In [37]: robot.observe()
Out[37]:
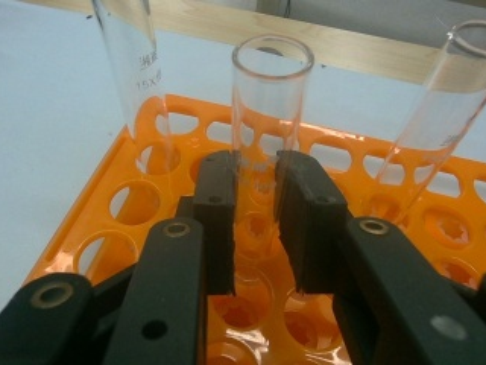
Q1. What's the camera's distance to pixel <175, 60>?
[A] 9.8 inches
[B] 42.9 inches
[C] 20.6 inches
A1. [A]

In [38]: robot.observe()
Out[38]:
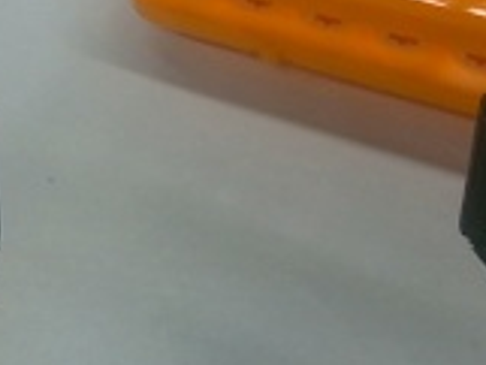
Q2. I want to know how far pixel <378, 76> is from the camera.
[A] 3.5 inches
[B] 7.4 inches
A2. [B]

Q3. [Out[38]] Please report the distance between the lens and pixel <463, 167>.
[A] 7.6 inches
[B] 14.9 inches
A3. [A]

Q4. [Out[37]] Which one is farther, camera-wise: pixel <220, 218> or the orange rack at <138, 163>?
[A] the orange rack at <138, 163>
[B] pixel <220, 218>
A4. [A]

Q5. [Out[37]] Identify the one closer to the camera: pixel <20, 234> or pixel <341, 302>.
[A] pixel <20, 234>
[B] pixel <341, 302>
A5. [B]

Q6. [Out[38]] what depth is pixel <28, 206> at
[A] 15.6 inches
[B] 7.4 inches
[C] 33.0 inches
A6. [B]

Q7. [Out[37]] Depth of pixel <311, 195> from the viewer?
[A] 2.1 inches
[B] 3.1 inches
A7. [B]

